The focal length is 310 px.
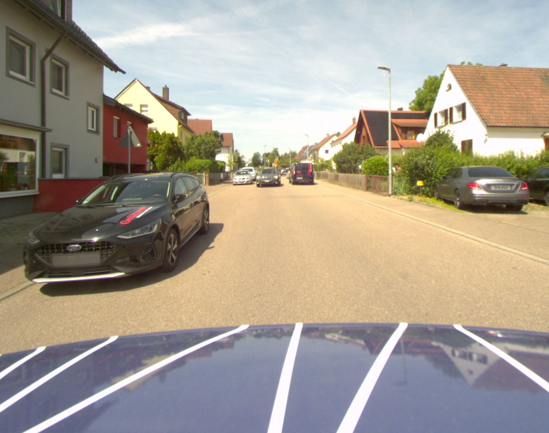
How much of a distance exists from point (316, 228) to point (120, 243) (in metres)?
5.25

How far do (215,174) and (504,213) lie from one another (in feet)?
83.5

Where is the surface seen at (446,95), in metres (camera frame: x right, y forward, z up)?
(13.49, 21.98, 9.37)

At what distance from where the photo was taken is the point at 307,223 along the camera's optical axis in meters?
9.22

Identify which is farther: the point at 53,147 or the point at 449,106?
the point at 449,106

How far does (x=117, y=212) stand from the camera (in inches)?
253

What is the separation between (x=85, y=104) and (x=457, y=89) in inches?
910

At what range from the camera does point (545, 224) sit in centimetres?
781

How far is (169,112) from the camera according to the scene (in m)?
32.1

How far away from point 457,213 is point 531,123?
1456cm

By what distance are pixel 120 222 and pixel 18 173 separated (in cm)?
857

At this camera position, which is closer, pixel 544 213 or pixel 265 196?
pixel 544 213

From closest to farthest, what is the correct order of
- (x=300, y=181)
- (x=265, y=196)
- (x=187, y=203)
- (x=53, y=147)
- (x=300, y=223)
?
(x=187, y=203)
(x=300, y=223)
(x=53, y=147)
(x=265, y=196)
(x=300, y=181)

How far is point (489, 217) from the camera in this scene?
29.8 ft

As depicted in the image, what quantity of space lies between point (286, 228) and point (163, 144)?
22.0 meters

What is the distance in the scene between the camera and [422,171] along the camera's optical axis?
43.2 feet

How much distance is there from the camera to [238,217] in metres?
10.7

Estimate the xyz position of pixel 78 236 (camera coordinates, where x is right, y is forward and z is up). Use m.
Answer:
(-2.48, 4.26, -0.22)

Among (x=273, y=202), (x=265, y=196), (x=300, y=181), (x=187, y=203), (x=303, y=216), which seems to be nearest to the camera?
(x=187, y=203)

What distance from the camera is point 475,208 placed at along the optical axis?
8801 mm

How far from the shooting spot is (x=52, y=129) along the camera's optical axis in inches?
455

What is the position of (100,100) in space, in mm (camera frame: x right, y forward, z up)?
(-8194, 14742, 5566)

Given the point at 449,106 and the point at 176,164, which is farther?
the point at 176,164
